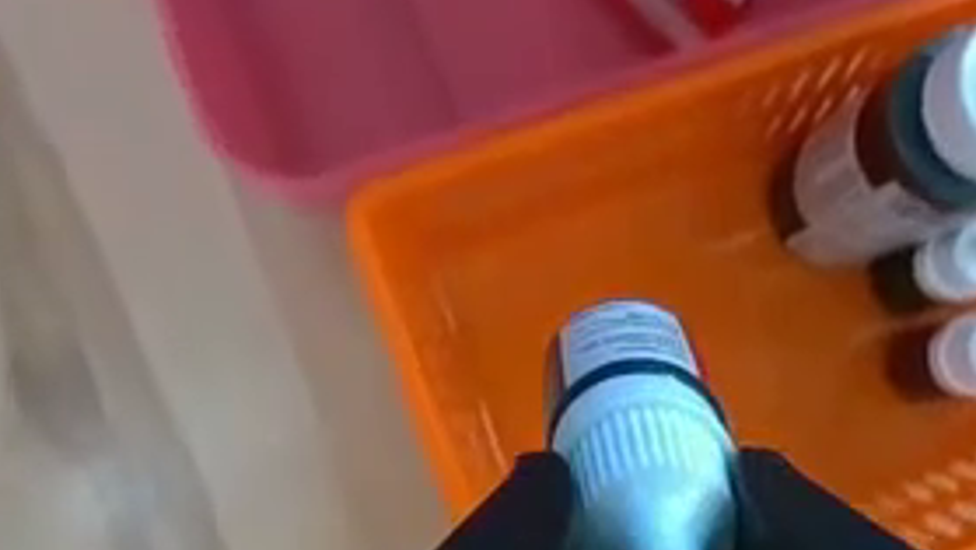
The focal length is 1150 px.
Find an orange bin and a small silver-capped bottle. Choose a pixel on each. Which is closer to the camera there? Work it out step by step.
Orange bin: pixel (498, 362), depth ~ 27.5 cm
Small silver-capped bottle: pixel (641, 439), depth ~ 10.3 cm
Compare the depths: 10.3 < 27.5
Closer to the camera: small silver-capped bottle
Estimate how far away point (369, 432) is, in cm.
27.1
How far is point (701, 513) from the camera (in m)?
0.098
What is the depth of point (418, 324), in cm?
23.1
